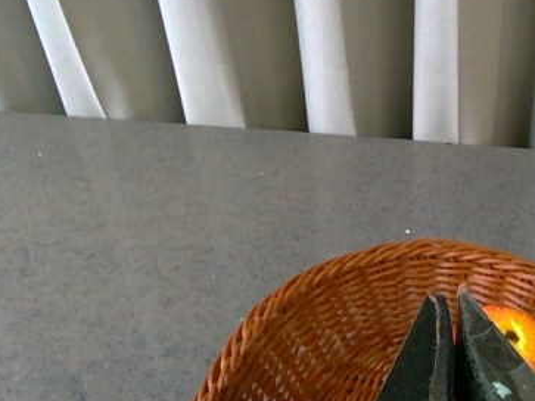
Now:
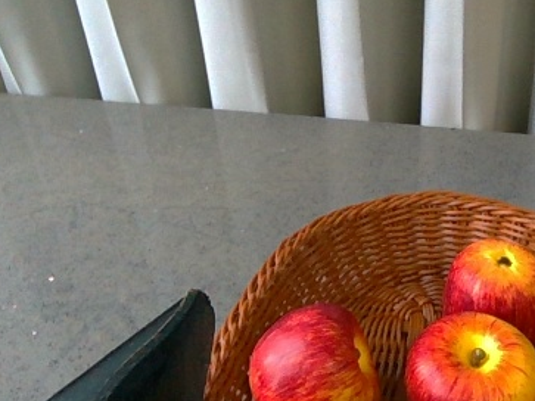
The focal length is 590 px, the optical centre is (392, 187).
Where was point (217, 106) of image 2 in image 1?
[190, 121]
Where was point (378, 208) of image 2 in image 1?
[363, 262]
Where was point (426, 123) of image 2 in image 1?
[419, 137]
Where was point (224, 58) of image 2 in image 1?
[195, 70]
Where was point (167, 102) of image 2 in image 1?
[135, 117]
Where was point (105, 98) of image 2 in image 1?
[68, 113]
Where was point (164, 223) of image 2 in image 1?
[126, 267]
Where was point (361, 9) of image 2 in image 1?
[344, 16]
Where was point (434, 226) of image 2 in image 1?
[427, 279]
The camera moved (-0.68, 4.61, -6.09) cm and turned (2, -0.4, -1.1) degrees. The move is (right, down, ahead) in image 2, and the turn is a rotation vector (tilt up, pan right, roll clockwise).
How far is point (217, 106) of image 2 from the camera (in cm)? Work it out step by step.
Same point in image 1: (190, 121)
Lens distortion: small
With the camera's turn undone = (190, 121) rotated by (-2, 0.4, 1.1) degrees = (196, 138)
Shift in y = 138 - 106 = 32 px
Pixels from centre = 138 - 187 = -49 px
Depth = (focal length · move down - pixels from centre · move ahead) / shift = (590 · 4.61 - (-49) · (-6.09)) / 32 = (2719.9 - 298.41) / 32 = 2421.49 / 32 = 75.7 cm
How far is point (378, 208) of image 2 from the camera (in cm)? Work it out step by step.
Same point in image 1: (363, 262)
Lens distortion: small
With the camera's turn undone = (363, 262) rotated by (-2, 0.4, 1.1) degrees = (365, 282)
Shift in y = 282 - 208 = 74 px
Pixels from centre = 282 - 187 = 95 px
Depth = (focal length · move down - pixels from centre · move ahead) / shift = (590 · 4.61 - 95 · (-6.09)) / 74 = (2719.9 - (-578.55)) / 74 = 3298.45 / 74 = 44.6 cm
